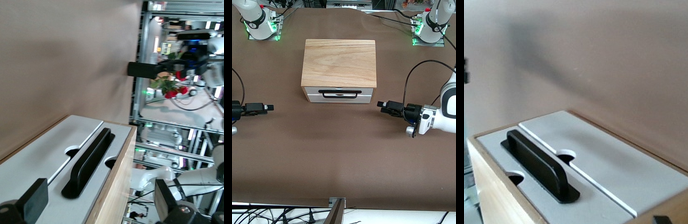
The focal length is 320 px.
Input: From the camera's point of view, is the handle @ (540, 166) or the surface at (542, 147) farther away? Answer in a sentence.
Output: Of the surface at (542, 147) and the handle @ (540, 166), the camera is farther from the surface at (542, 147).
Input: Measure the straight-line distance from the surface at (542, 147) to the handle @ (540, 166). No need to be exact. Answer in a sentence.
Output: As the crow flies, the surface at (542, 147) to the handle @ (540, 166) is 9 cm.
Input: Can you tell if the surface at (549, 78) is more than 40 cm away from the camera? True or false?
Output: true
